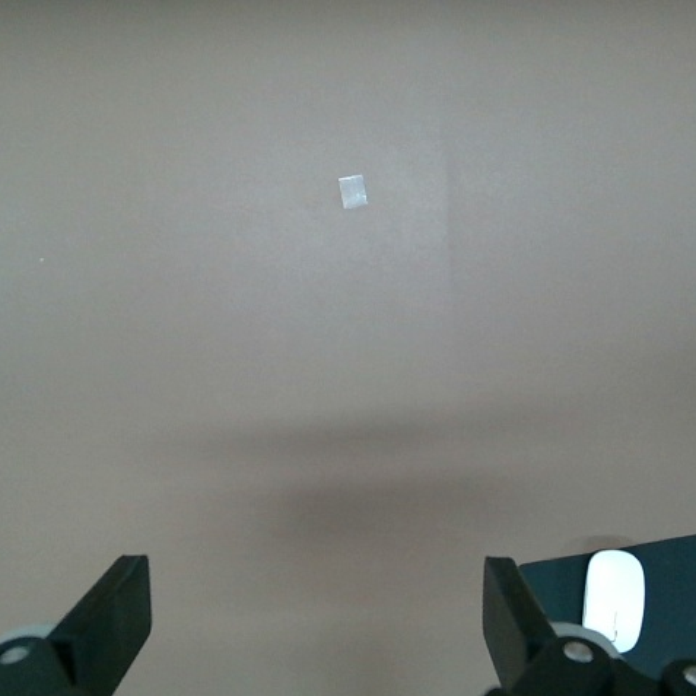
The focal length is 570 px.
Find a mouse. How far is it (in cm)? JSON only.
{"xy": [613, 609], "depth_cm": 56.2}
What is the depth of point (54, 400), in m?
0.591
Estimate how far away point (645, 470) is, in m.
0.571
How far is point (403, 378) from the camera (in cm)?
57.0
